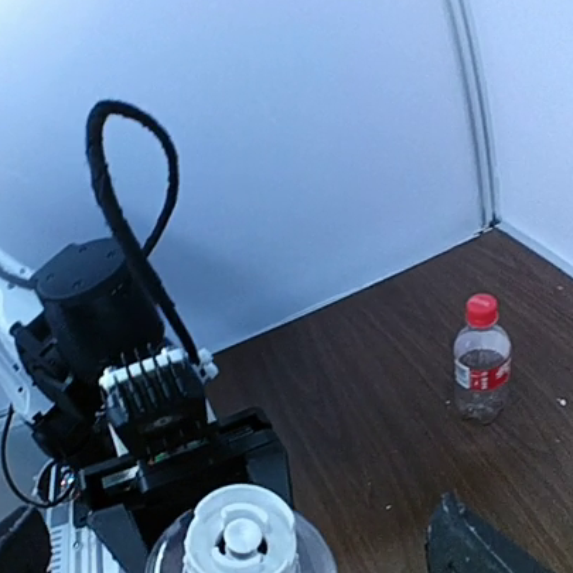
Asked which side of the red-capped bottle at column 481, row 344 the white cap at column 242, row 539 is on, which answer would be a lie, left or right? Right
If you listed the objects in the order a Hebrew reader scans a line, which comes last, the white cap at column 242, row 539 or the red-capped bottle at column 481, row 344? The white cap
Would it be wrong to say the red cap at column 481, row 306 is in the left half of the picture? Yes
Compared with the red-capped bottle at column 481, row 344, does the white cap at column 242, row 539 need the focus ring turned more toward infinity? No
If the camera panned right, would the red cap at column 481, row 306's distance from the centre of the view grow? No
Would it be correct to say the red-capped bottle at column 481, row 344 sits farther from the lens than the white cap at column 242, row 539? Yes
